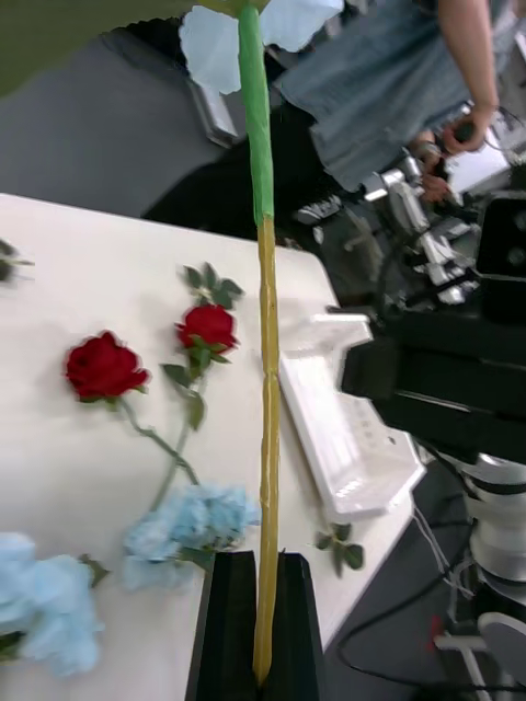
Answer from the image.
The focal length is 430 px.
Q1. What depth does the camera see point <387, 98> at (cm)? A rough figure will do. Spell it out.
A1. One hundred thirteen centimetres

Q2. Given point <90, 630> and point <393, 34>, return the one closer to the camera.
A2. Point <90, 630>

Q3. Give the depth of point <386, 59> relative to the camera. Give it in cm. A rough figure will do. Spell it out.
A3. One hundred six centimetres

